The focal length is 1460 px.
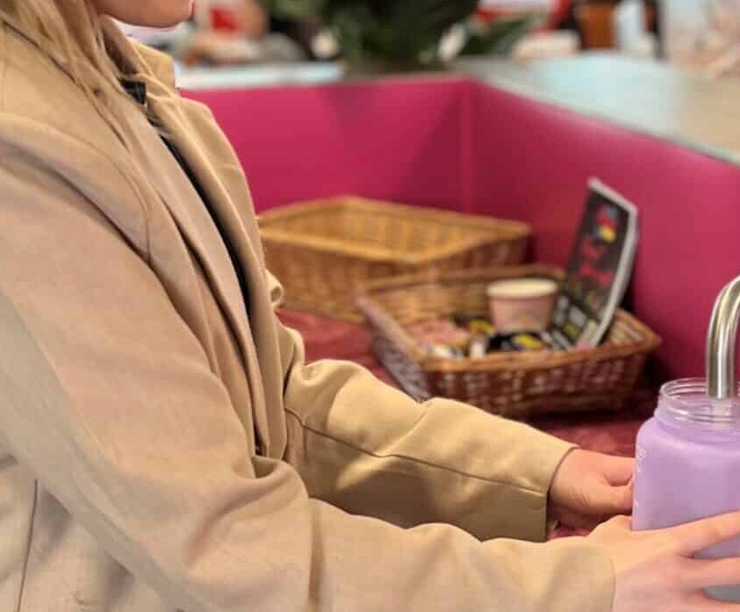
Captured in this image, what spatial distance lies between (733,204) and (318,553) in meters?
0.87

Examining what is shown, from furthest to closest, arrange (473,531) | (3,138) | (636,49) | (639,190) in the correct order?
(636,49), (639,190), (473,531), (3,138)

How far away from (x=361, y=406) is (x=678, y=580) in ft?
1.35

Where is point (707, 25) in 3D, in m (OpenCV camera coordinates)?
(1.08, -0.89, 4.58)

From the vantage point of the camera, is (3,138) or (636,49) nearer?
(3,138)

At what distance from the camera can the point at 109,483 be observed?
83 centimetres

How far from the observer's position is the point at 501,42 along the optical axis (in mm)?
3273

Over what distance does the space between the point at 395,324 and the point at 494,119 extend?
76 centimetres

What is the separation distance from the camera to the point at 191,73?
2817 millimetres

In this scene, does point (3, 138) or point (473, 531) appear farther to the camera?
point (473, 531)

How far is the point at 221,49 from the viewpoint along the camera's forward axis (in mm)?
5837

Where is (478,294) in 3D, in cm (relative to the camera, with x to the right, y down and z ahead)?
(16, -2, 209)

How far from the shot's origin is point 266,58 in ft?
18.4

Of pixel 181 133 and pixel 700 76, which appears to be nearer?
pixel 181 133

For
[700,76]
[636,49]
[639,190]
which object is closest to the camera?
[639,190]

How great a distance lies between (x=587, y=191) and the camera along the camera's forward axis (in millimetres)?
2055

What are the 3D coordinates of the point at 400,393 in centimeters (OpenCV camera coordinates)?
(3, 8, 126)

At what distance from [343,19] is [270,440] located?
179 cm

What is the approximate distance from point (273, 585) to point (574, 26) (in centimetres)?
728

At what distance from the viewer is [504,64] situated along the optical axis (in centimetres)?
283

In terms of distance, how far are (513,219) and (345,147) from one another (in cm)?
39

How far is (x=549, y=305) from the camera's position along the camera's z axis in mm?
1994

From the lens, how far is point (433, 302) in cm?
206
